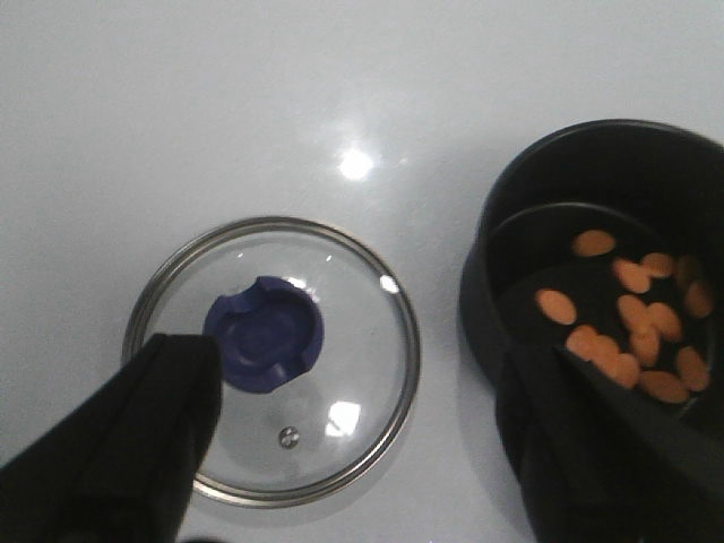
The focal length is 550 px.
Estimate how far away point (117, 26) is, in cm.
41.6
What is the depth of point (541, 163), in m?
0.308
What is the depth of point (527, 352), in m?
0.103
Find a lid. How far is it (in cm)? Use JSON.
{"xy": [308, 316], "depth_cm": 28.9}
